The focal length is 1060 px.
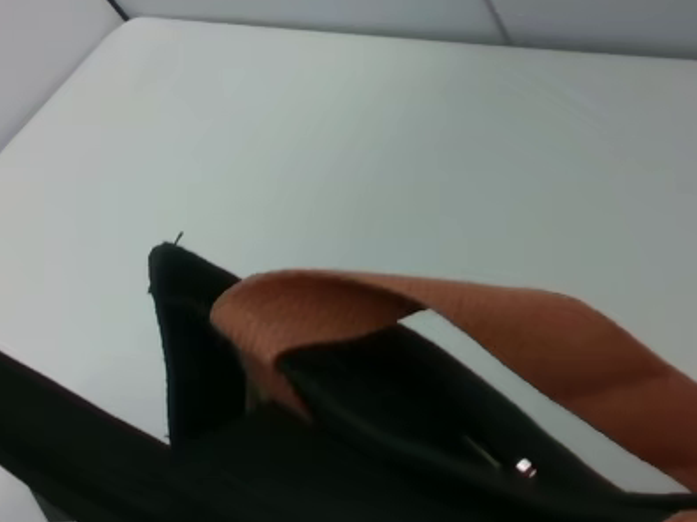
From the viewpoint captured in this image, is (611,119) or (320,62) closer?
(611,119)

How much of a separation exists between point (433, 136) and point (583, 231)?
133 mm

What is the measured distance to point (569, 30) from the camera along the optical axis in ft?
1.919

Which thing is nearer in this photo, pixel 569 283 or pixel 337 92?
pixel 569 283

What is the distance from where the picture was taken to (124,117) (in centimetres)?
79.5

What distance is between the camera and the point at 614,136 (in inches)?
20.67

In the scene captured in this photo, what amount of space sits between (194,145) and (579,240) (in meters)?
0.316

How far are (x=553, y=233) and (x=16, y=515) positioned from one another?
12.28 inches

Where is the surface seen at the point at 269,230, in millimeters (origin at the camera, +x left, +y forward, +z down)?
(45, 614, -18)

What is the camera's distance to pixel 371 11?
69.4 centimetres

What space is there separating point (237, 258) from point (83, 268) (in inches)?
5.00

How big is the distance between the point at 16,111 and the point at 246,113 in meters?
0.268

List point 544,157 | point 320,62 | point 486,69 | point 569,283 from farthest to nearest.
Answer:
point 320,62, point 486,69, point 544,157, point 569,283

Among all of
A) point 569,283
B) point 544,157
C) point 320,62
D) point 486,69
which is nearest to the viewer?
point 569,283

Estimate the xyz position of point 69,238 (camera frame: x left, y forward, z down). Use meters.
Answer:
(0.184, 0.718, -0.015)

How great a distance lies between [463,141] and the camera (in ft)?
1.905

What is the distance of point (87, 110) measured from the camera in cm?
83.2

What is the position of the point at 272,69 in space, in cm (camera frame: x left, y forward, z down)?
(5.2, 73.4, -13.1)

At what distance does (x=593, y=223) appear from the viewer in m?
0.493

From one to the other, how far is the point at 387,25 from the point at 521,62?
12.6cm

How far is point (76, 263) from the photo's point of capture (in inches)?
27.31

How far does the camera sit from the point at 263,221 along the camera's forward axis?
24.50 inches

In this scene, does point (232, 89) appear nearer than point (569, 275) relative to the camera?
No
